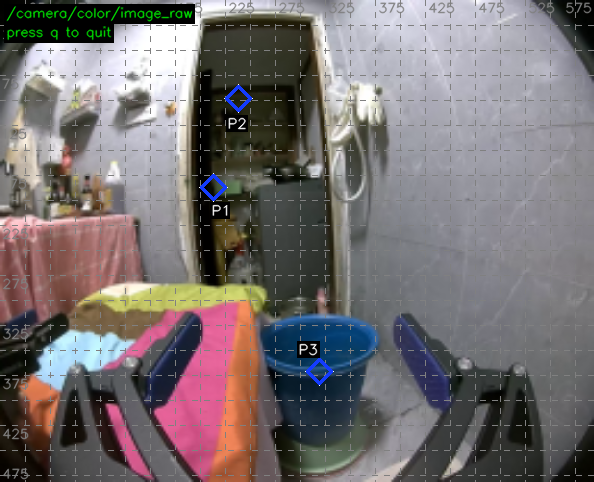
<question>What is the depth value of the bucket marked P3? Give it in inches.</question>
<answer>13.4 inches</answer>
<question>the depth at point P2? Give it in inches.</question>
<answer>79.4 inches</answer>
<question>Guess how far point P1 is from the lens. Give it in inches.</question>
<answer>78.2 inches</answer>
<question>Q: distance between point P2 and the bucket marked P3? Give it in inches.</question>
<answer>100.0 inches</answer>
